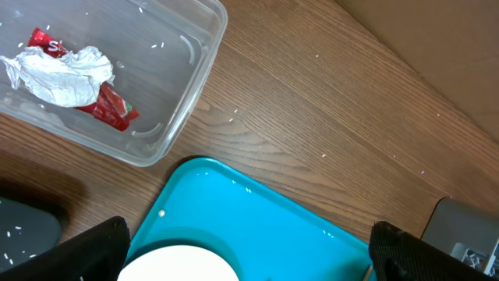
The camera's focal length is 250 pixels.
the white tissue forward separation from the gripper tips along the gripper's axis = 196 millimeters
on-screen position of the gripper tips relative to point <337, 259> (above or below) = above
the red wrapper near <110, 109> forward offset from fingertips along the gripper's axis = 212 millimeters
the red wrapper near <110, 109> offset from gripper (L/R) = 165 millimeters to the left
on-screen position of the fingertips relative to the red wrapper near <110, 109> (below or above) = below
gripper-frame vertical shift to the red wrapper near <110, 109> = 25 millimeters down
